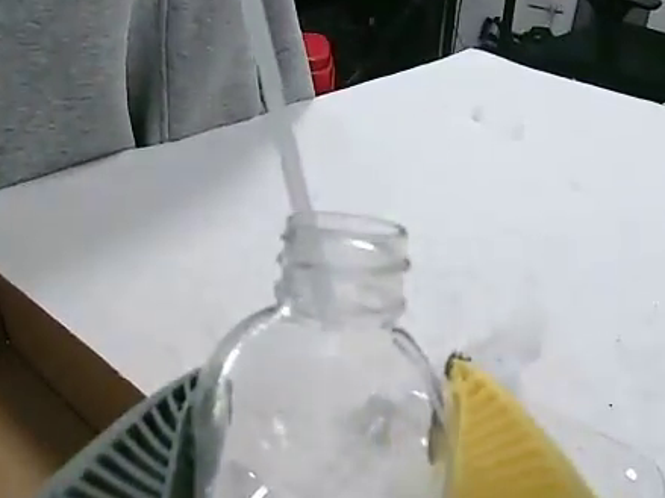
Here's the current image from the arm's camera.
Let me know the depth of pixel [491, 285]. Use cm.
40.6 cm

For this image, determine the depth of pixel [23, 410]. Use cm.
32.3 cm

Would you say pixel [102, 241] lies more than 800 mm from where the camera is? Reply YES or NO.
NO

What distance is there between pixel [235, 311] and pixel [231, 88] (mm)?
276 mm

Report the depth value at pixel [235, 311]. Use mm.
385 mm

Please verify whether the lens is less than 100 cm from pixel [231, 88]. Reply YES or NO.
YES

